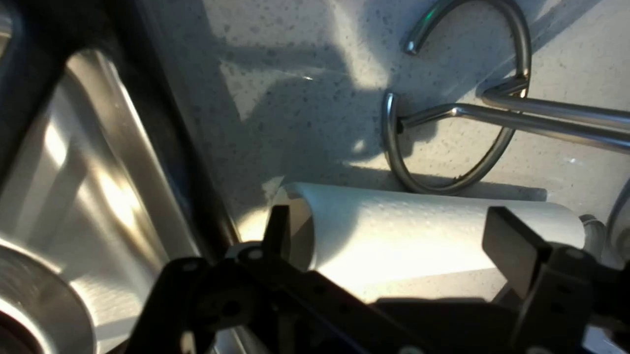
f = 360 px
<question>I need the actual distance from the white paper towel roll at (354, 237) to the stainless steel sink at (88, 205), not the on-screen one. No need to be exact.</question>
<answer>roughly 117 mm</answer>
